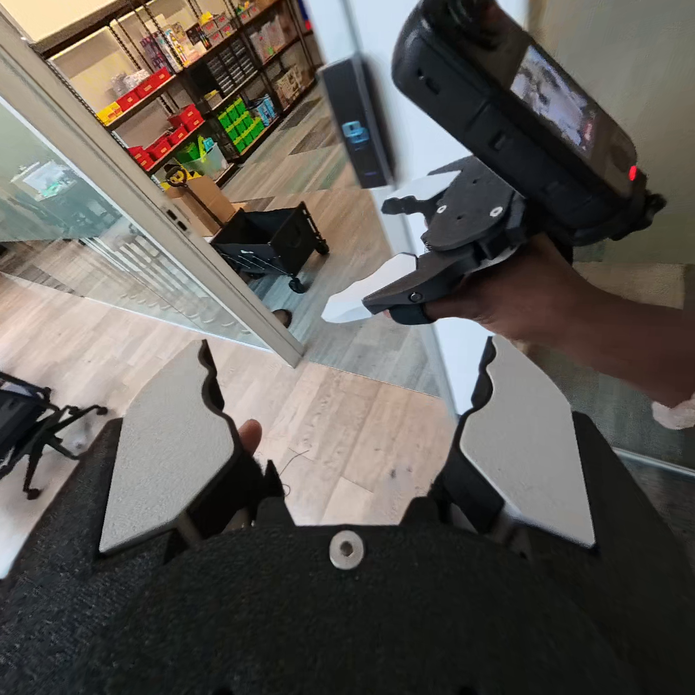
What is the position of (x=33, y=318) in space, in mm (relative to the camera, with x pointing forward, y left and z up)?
(4217, 4537, 416)

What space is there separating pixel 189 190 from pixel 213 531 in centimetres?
251.7

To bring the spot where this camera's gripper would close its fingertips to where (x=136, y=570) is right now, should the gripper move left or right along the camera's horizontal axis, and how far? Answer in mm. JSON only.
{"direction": "left", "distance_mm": 37}

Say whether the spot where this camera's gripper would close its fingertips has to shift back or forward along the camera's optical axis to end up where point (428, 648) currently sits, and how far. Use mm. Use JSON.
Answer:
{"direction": "back", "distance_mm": 105}

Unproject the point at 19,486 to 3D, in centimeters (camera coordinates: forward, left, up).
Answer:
(216.0, 243.3, -102.8)

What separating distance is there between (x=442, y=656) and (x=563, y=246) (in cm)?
20.7

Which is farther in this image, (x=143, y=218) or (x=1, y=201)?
(x=1, y=201)

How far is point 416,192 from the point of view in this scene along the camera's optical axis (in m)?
0.224

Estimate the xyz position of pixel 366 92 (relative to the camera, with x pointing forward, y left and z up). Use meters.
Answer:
(0.343, -0.022, 0.300)

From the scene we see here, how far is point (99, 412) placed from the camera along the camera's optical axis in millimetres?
2204

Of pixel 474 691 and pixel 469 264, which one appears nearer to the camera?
pixel 474 691

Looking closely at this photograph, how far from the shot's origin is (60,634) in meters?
0.044

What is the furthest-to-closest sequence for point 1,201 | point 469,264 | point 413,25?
point 1,201 → point 469,264 → point 413,25

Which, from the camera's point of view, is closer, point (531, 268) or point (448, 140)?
point (531, 268)

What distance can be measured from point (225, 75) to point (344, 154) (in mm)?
2491

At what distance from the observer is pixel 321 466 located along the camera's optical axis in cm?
134.6

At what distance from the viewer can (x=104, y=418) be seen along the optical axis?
7.254 feet

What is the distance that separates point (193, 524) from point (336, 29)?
1.546ft

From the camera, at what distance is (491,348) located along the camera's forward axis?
108mm

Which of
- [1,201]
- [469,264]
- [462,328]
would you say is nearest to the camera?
[469,264]

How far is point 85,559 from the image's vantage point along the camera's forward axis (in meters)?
0.053

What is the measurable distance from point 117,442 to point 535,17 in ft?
1.478

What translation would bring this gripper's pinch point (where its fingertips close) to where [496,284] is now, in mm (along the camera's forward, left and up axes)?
(31, -89, 29)

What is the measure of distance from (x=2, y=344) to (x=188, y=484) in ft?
20.621

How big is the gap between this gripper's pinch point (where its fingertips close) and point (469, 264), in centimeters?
7.1

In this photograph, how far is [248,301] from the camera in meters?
1.399

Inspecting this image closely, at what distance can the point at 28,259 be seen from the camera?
335.7 centimetres
